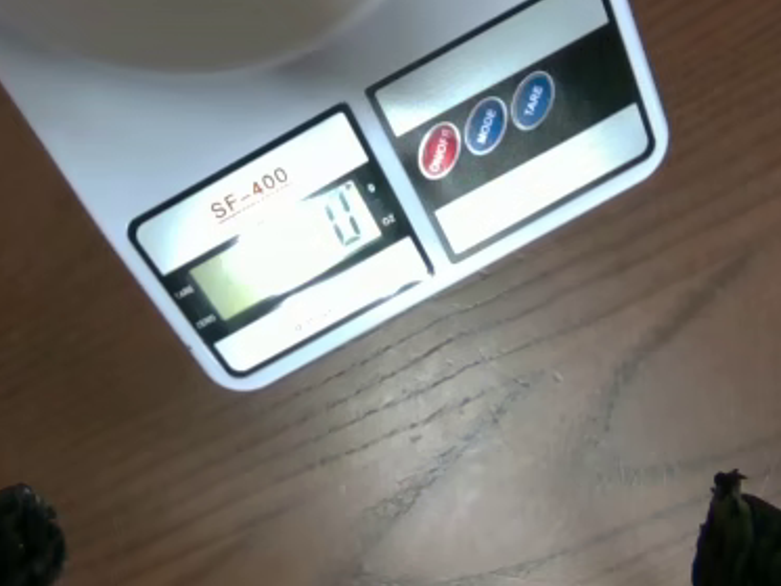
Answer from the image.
From the hand's current position, the scale located at (302, 189) is to the left.
The forward distance from the fingertips along the approach axis to the scale located at (302, 189) is 4.2 inches.
